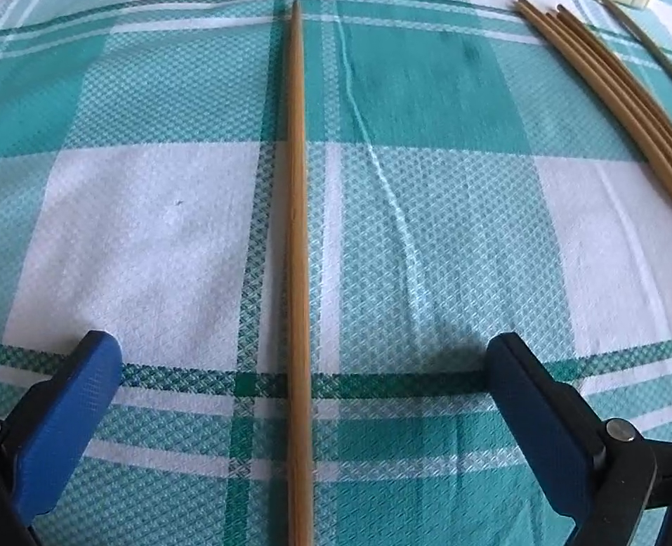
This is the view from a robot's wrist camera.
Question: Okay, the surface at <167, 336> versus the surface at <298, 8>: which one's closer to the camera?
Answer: the surface at <167, 336>

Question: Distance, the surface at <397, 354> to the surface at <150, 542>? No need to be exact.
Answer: approximately 8 centimetres

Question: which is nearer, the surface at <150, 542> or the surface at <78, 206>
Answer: the surface at <150, 542>

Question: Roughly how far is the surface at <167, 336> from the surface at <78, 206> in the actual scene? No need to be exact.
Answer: approximately 6 centimetres

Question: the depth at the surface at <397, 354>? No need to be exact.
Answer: approximately 12 centimetres

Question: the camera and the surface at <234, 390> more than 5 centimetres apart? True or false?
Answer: true

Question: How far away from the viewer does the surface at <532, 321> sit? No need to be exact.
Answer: approximately 12 centimetres

